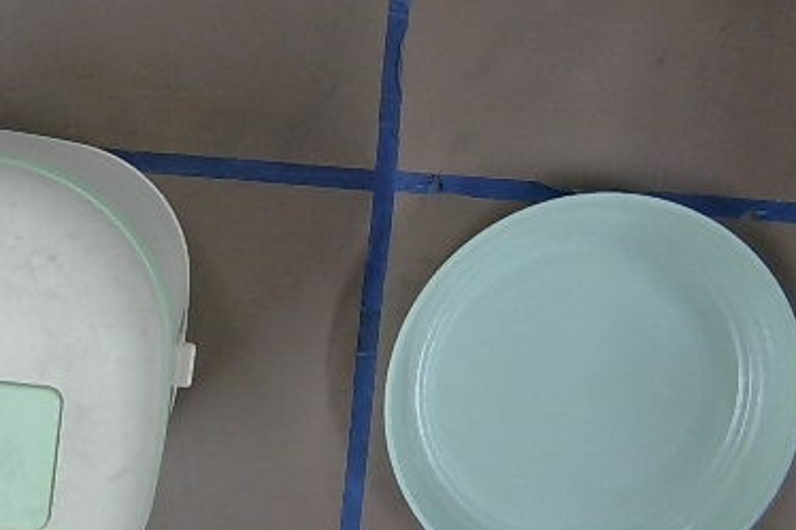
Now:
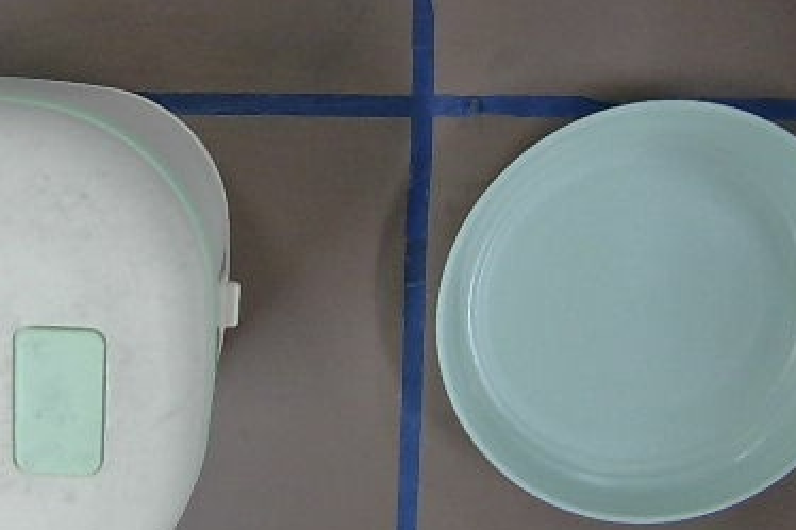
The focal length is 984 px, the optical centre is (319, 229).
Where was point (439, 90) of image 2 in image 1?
[402, 167]
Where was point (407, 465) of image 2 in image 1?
out of view
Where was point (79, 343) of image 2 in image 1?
[36, 400]
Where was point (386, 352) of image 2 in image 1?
[334, 418]
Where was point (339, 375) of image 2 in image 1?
[287, 438]
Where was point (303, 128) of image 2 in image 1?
[267, 195]
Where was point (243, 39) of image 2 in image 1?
[216, 105]
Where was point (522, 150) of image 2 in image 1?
[477, 230]
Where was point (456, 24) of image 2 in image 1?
[421, 106]
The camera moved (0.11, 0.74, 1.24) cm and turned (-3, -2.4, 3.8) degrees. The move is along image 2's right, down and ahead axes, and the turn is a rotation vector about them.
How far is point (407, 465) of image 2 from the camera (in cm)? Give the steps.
Match in image 1: out of view, so can't triangulate
Depth ≈ 48.6 cm
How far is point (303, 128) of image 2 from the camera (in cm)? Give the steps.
Match in image 1: (267, 195)
Lens distortion: small
Corrected for the turn = (267, 195) rotated by (3, 2.4, -3.8) degrees = (304, 146)
Shift in y = 146 - 128 = 18 px
Pixels from centre = 146 - 229 = -83 px
Depth = (focal length * move down - pixels from centre * move ahead) / shift = (984 * 0.74 - (-83) * 1.24) / 18 = (728.16 - (-102.92)) / 18 = 831.08 / 18 = 46.2 cm
